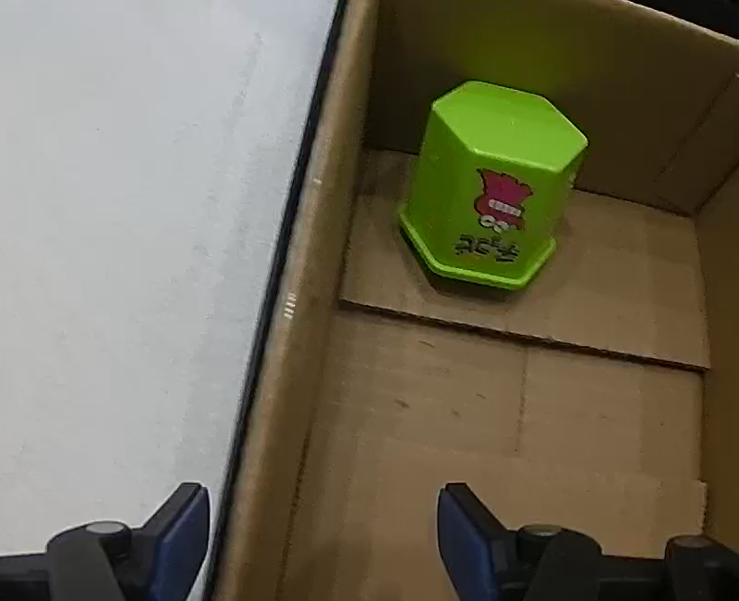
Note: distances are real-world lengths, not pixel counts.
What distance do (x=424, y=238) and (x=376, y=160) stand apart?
0.042m

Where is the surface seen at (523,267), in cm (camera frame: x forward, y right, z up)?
(21.5, 4.9, 1.1)

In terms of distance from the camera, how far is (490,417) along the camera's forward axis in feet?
0.712

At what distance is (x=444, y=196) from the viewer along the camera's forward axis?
205mm

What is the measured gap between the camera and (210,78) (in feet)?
0.903

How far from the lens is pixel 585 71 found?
19.8 centimetres

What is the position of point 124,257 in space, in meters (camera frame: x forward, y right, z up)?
(0.236, -0.087, 0.016)

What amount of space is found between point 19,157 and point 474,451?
211mm

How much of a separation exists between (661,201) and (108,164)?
0.703ft

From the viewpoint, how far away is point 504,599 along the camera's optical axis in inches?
3.71

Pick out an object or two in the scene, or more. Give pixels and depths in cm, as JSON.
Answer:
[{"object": "green hexagonal container", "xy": [490, 187], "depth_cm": 19.5}]

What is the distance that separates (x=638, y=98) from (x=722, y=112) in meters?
0.030

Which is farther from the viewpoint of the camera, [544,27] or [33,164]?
[33,164]

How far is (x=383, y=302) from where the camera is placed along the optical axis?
0.225 meters

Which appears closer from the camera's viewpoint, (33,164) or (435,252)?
(435,252)

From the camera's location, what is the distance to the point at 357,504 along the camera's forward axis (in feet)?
0.656

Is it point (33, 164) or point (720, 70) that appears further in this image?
point (33, 164)

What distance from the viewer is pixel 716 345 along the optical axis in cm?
22.0
